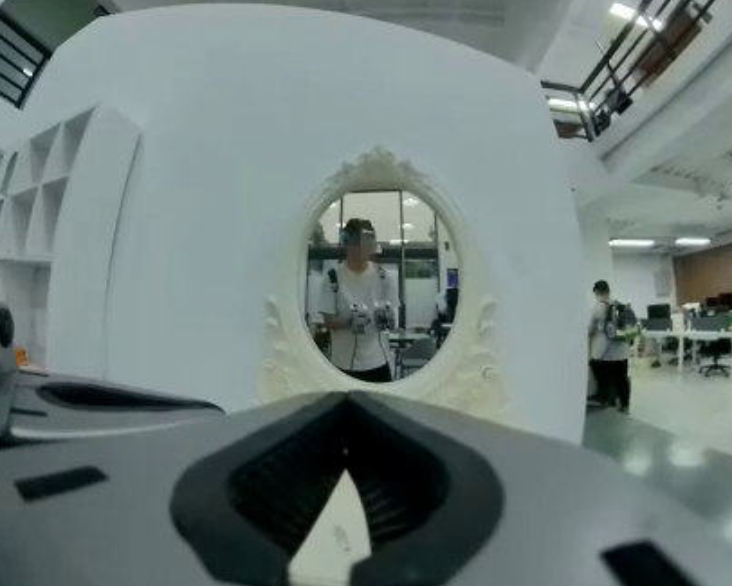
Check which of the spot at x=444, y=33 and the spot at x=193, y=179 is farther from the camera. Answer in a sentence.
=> My answer is the spot at x=444, y=33.
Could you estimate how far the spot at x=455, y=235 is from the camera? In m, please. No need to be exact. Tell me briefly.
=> About 0.71 m from the camera.
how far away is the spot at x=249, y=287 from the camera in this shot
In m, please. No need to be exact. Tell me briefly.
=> 0.75 m or so.
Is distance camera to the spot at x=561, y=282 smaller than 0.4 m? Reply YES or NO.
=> NO.
